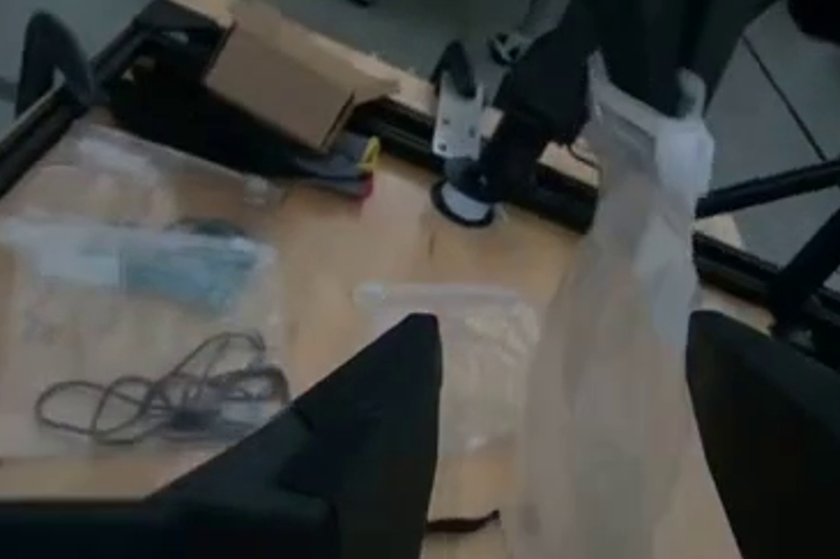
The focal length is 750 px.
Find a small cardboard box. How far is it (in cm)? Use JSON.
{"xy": [288, 79], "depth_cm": 56.8}
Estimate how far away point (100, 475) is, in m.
0.389
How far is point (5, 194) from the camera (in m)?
0.493
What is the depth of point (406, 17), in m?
2.834
